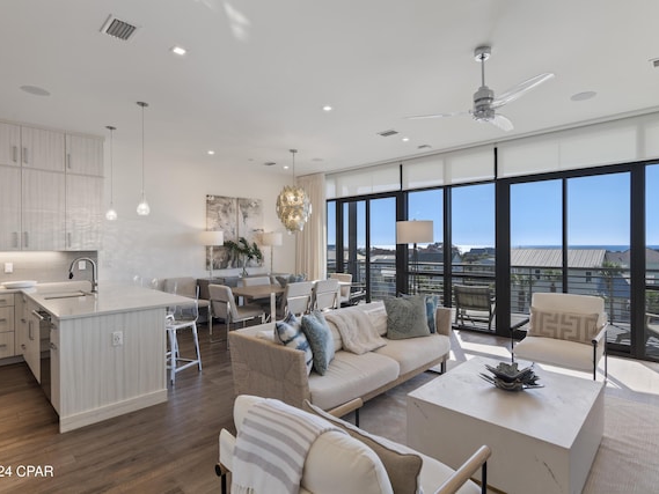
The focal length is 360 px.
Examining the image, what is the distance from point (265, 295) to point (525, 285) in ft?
12.9

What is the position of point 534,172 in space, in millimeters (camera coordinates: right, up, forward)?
(3028, 1094, 5188)

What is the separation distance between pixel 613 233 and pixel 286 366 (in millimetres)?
4673

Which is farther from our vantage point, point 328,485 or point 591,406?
point 591,406

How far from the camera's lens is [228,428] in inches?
111

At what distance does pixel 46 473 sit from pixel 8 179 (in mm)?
3895

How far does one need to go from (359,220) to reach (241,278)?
107 inches

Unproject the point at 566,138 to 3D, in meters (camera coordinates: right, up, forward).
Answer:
(3.30, 1.51, 4.87)

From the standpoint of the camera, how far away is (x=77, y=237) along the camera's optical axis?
5142 mm

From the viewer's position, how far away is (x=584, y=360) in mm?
3251

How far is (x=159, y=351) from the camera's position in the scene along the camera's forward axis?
3.33 meters

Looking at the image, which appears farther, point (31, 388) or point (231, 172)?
point (231, 172)

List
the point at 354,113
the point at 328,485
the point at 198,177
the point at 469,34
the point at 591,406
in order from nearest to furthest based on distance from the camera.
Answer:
the point at 328,485 → the point at 591,406 → the point at 469,34 → the point at 354,113 → the point at 198,177

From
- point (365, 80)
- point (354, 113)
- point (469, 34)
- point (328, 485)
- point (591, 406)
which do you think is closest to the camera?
point (328, 485)

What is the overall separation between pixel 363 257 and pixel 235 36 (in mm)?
5362

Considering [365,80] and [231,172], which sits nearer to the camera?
[365,80]

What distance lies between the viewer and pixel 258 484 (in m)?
1.16

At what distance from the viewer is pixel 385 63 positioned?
3.13 meters

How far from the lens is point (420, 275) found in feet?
21.5

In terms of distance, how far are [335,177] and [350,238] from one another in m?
1.42

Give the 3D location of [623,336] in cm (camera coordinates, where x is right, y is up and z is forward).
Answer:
(387, -117, 459)

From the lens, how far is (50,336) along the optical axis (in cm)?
309

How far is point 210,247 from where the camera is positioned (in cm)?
710
